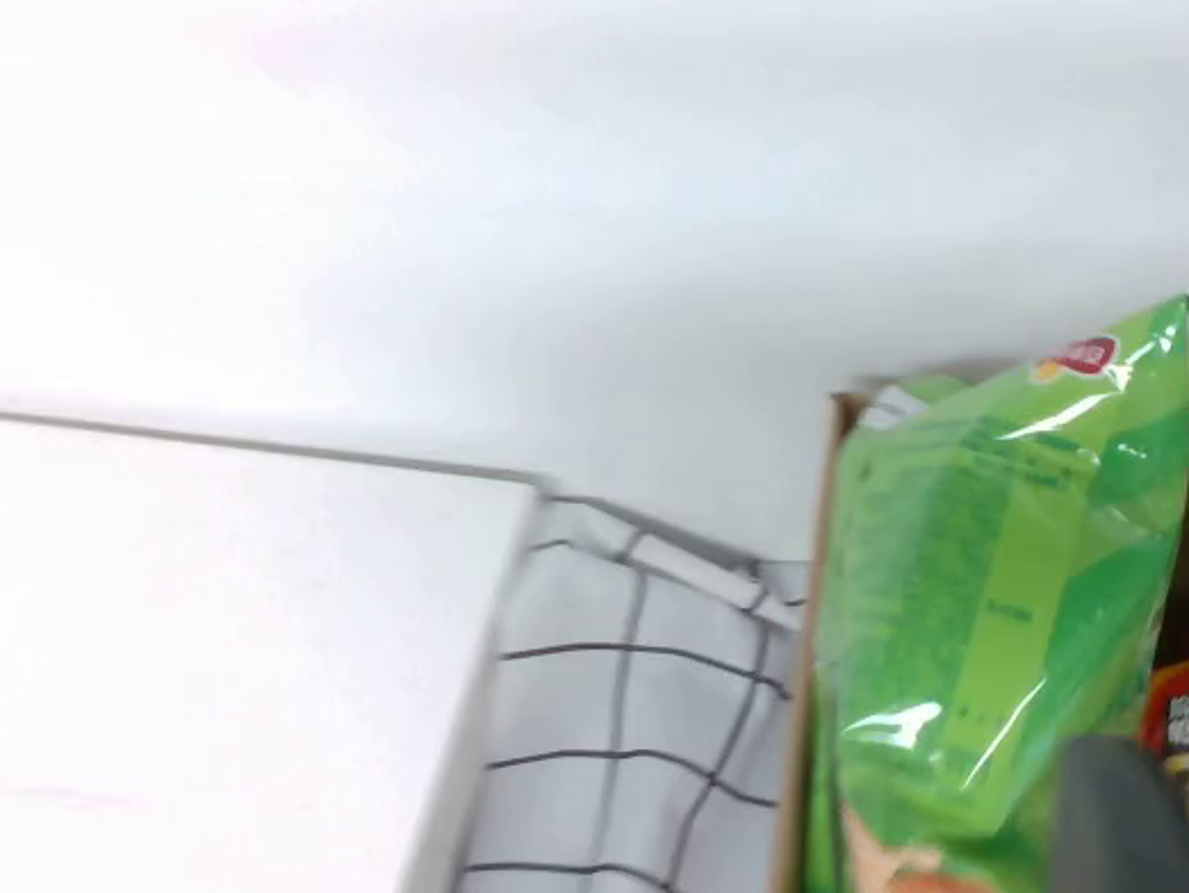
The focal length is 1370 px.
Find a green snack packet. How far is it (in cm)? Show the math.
Pixel: (1010, 506)
Edge pixels: (819, 638), (1148, 668)
Size in the image = sqrt((1148 - 819)^2 + (668 - 638)^2) = 330 px
True size: about 7.1 cm
Distance = focal length * true size / size in the image = 1370 * 7.1 / 330 = 29.5 cm
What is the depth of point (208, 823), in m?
0.446
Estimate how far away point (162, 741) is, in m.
0.466
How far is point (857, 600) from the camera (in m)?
0.292
